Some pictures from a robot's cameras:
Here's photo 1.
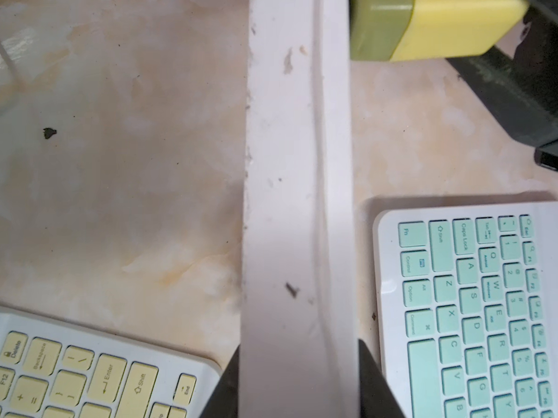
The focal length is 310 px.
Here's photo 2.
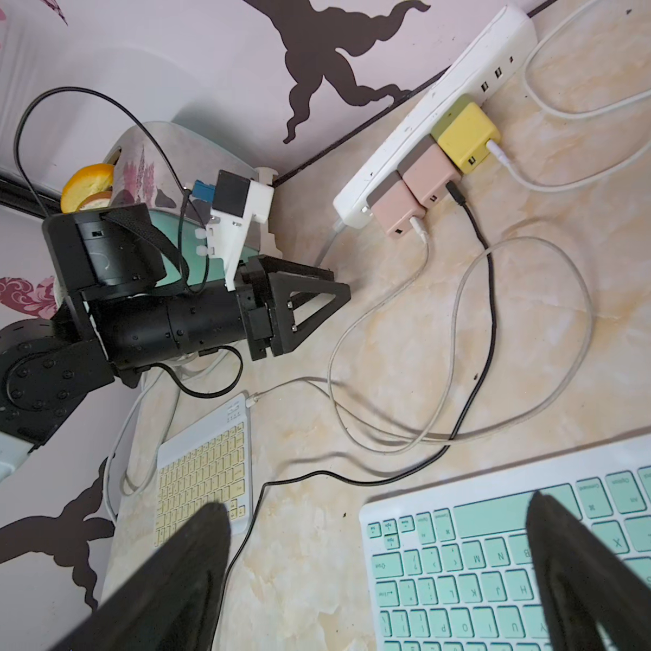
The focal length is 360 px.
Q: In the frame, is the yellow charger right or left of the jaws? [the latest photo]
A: right
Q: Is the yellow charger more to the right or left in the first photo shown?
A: right
